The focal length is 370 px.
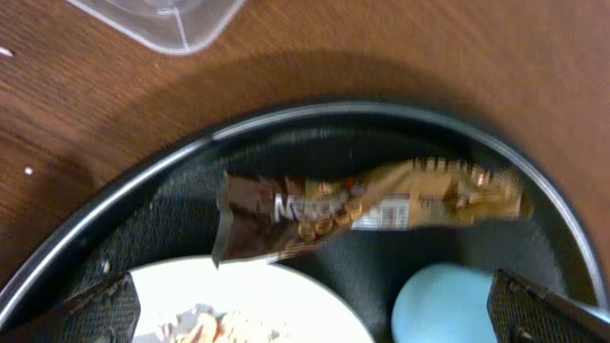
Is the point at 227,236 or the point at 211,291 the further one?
the point at 211,291

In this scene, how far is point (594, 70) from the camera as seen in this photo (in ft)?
0.79

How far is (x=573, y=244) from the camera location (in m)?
0.23

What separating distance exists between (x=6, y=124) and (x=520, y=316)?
0.19 metres

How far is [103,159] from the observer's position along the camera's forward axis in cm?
16.4

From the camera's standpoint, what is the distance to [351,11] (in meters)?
0.19

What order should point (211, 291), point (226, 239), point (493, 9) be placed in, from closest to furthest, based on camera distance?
point (226, 239), point (211, 291), point (493, 9)

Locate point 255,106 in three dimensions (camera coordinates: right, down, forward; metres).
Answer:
(-0.024, -0.032, 0.180)

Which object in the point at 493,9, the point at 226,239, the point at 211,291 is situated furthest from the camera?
the point at 493,9

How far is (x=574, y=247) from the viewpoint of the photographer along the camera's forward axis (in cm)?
22.7

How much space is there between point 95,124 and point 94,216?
0.140 ft

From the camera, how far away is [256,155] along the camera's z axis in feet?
0.58

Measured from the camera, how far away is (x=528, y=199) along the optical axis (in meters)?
0.22

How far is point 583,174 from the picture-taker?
245mm

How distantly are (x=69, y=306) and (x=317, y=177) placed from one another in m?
0.13

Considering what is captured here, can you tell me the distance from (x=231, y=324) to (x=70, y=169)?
100 mm

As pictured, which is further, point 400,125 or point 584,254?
point 584,254

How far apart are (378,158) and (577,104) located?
0.16 metres

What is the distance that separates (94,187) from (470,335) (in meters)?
0.17

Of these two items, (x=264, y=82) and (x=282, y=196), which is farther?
(x=264, y=82)

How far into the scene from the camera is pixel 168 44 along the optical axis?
162 millimetres

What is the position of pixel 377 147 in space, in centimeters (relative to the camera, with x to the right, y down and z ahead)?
(3.9, -1.3, 19.5)

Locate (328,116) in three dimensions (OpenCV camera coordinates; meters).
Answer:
(0.011, -0.026, 0.174)
